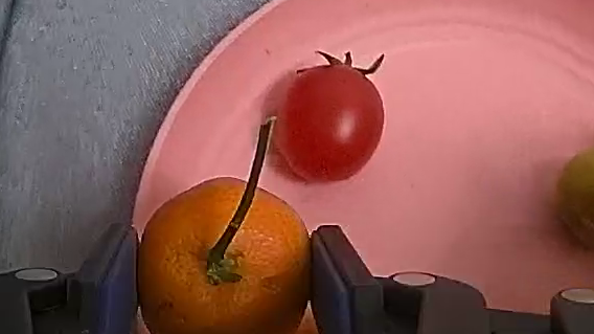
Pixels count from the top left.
### Taking the pink plate @ 511,36 as reference, does the tangerine lie to the right or left of it in the picture?
left

### Which way along the image's horizontal axis does the cherry tomato @ 334,121 need to go to meet the pink plate @ 511,36? Reply with left or right.
right

### The tangerine is where the cherry tomato @ 334,121 needs to go. Does it have to move closer to the camera or farther from the camera?
closer

### Does the cherry tomato @ 334,121 measure narrower than 2cm?
no

### To head to the tangerine, should the cherry tomato @ 334,121 move down or up in the image?
down

